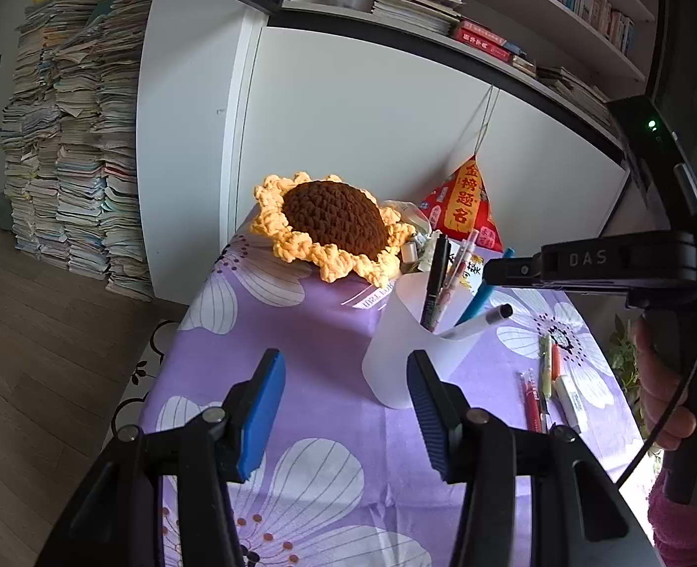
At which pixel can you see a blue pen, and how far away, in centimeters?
[484, 293], 20.2 centimeters

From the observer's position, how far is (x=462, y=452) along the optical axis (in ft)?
0.210

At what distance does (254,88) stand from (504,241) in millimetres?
732

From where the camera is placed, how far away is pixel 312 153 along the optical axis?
2.041ft

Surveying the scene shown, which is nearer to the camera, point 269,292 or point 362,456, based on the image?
point 362,456

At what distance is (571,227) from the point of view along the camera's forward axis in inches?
28.41

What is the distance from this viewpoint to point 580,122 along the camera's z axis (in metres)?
0.544

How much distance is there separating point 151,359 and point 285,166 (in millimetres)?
650

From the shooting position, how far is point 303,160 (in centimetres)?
63.2

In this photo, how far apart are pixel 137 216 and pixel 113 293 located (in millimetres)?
336

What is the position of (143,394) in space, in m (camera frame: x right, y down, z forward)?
(-0.550, 0.300, 0.641)

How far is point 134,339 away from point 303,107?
2.634 ft

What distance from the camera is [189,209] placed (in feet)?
2.071

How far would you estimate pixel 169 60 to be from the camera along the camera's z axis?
410 millimetres

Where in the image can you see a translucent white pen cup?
(409, 348)

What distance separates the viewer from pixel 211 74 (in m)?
0.446

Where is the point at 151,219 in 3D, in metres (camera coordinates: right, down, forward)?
(-0.498, -0.159, 0.643)

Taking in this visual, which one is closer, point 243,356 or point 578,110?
point 243,356

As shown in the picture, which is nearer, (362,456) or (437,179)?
(362,456)

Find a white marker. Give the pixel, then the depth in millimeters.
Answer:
(482, 322), 180 millimeters

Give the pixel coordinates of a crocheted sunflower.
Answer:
[328, 223]

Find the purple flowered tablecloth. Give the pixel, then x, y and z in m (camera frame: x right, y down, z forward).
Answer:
[328, 403], at (-0.016, 0.096, 0.232)
